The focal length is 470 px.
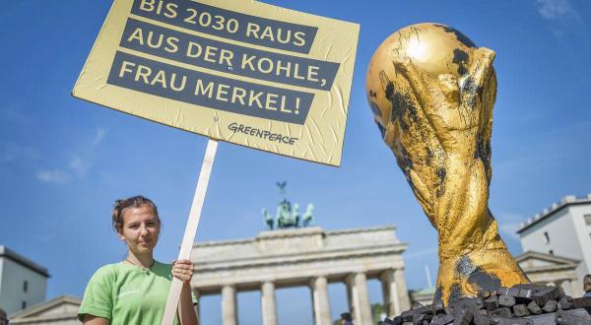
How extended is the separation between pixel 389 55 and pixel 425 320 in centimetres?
239

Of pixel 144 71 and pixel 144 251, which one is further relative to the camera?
pixel 144 71

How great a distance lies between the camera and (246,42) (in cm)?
344

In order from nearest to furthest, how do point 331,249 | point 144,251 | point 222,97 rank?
1. point 144,251
2. point 222,97
3. point 331,249

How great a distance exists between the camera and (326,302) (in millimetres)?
37562

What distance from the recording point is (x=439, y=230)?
4.12 meters

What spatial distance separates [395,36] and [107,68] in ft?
8.86

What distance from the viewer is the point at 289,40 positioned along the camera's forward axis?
3459mm

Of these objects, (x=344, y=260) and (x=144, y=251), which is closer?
(x=144, y=251)

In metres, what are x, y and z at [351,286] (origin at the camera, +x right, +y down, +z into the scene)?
(4.75, 10.55, 40.41)

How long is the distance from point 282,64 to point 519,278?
101 inches

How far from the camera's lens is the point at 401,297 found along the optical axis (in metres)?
37.4

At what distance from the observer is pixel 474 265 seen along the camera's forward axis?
3.89m

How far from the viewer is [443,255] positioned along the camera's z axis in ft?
13.4

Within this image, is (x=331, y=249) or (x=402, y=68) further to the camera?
(x=331, y=249)

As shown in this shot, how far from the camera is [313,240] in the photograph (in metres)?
39.4

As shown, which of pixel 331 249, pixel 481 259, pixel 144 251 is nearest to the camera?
pixel 144 251

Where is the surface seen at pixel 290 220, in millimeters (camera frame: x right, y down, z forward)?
(-515, 5475, 44969)

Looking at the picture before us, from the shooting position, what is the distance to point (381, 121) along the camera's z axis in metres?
4.82

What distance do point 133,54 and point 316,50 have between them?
1.29m

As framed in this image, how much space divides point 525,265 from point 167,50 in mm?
45581

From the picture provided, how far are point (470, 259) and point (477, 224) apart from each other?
305 millimetres

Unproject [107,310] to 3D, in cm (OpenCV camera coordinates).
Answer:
(-92, 73, 232)
